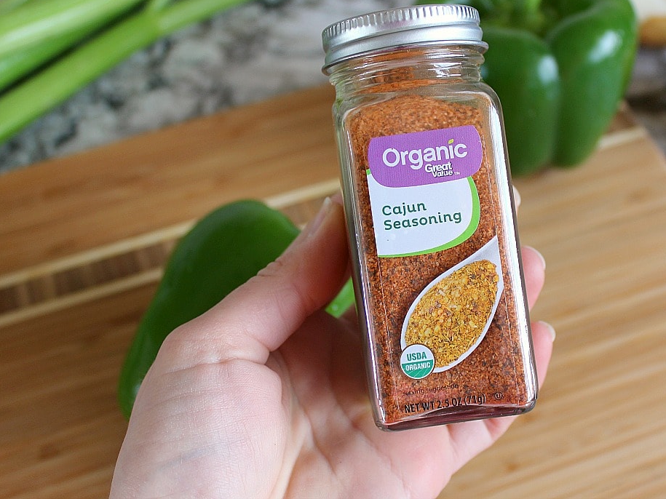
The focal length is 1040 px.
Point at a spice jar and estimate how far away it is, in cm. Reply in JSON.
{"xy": [431, 217], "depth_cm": 27.0}
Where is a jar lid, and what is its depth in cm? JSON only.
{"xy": [399, 30], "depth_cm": 27.1}
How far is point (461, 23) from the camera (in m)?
0.279
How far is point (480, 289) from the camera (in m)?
0.276
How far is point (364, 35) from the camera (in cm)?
27.3
